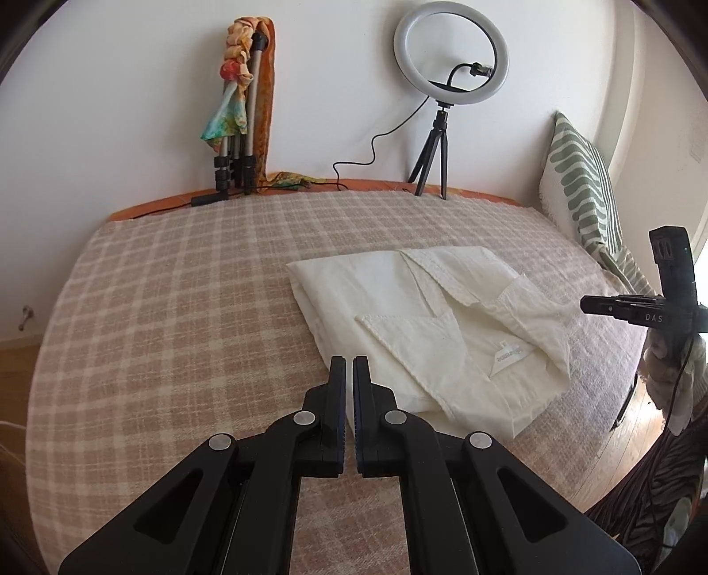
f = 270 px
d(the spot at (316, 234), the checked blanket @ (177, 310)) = 206 millimeters
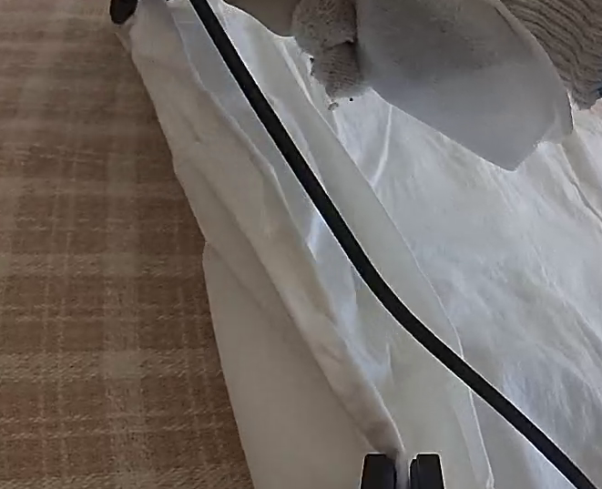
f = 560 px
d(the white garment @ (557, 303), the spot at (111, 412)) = 220 millimeters
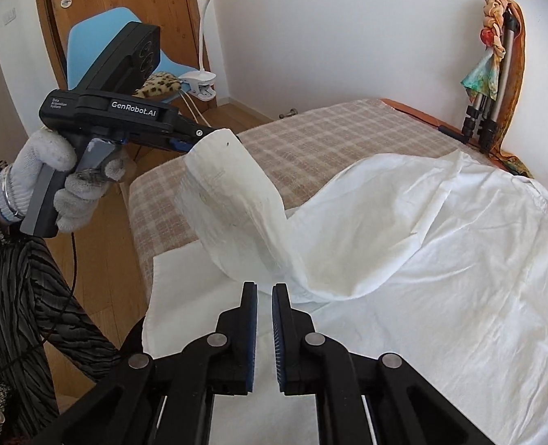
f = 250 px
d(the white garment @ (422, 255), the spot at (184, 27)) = 1576 millimeters
